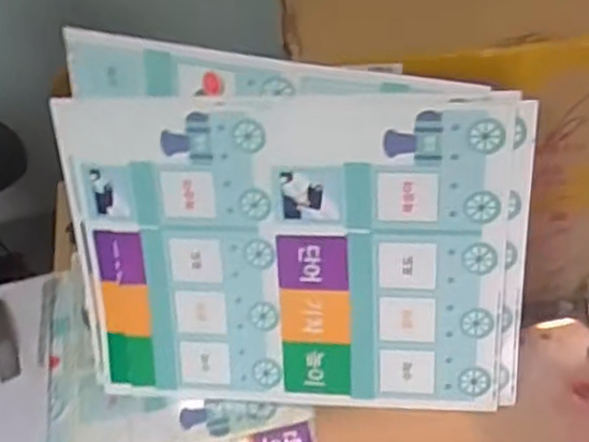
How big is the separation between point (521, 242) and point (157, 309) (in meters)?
0.461

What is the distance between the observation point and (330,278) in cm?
87.3

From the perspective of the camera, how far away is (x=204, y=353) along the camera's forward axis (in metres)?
0.931

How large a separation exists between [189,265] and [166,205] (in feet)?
0.269

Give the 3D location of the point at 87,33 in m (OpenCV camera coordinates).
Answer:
(-0.229, -0.207, 0.788)

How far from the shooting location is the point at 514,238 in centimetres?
82.3

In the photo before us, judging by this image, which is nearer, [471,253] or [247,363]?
[471,253]

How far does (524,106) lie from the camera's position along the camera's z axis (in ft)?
2.458

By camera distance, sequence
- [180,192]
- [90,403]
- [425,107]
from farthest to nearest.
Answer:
1. [90,403]
2. [180,192]
3. [425,107]

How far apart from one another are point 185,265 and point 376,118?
0.995 ft

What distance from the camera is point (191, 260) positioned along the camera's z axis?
2.925 feet

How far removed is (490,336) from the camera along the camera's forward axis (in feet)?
2.874

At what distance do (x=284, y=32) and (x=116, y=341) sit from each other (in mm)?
475

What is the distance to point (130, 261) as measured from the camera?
2.997 ft

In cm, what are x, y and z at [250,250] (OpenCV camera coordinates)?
(-5.4, 3.6, 87.9)

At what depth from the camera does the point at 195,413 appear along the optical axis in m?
0.941

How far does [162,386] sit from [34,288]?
0.978 feet

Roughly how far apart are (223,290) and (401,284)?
22.3 cm

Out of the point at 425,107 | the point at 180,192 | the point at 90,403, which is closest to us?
the point at 425,107

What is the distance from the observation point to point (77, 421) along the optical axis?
93.5 cm

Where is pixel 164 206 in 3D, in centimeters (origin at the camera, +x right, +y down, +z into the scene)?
(-15.9, -1.8, 87.3)

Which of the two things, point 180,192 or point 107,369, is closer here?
point 180,192

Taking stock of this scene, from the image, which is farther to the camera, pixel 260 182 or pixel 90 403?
pixel 90 403
